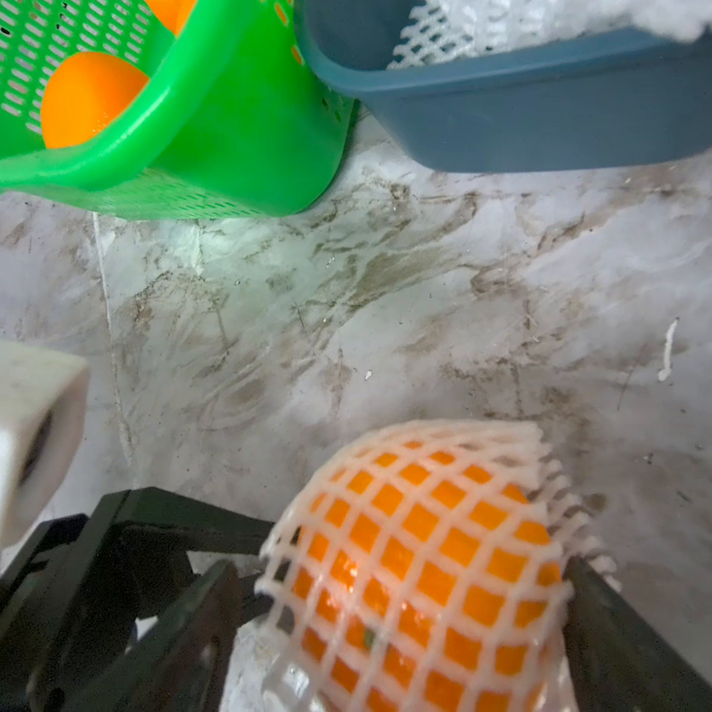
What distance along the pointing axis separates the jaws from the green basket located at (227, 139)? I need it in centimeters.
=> 10.1 cm
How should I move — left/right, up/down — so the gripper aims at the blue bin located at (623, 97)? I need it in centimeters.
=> 5.9 cm right and 9.7 cm up
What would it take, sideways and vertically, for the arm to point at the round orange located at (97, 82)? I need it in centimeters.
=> 16.6 cm left and 11.4 cm up
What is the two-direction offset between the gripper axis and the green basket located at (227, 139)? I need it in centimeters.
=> 6.5 cm left and 8.8 cm up
